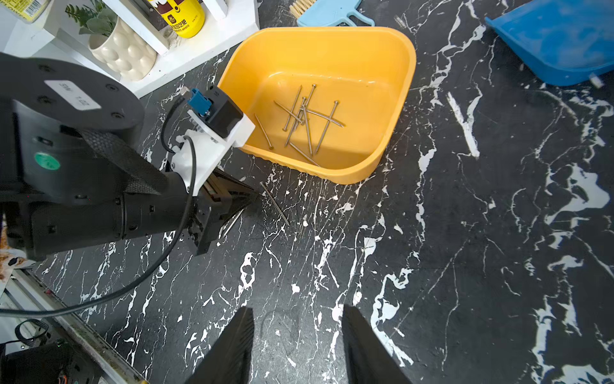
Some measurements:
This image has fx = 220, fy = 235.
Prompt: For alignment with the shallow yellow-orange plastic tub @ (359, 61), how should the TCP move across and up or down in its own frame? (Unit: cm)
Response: Right by 7.6 cm, up by 10.6 cm

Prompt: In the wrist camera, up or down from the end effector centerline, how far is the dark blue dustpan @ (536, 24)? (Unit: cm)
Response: Up by 13.7 cm

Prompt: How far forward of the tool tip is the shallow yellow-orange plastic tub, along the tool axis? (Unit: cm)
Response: 25.5 cm

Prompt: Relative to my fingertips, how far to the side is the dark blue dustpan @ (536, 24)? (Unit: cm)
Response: Right by 25.8 cm

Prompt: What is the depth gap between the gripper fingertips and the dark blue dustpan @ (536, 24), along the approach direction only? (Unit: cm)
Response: 22.6 cm

